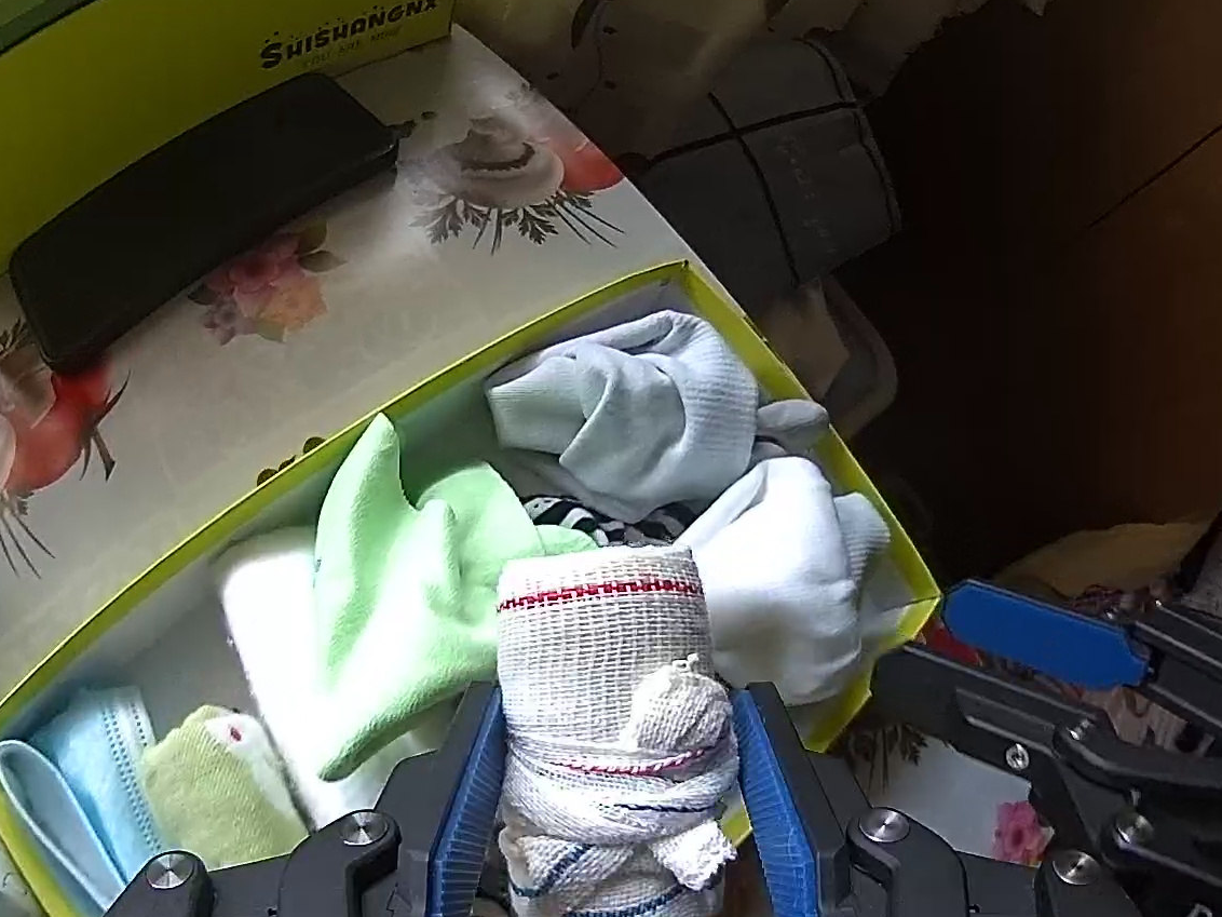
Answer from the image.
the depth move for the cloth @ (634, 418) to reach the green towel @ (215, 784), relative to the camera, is closer
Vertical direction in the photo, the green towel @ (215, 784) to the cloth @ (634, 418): up.
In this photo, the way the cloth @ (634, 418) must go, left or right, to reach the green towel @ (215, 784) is left.
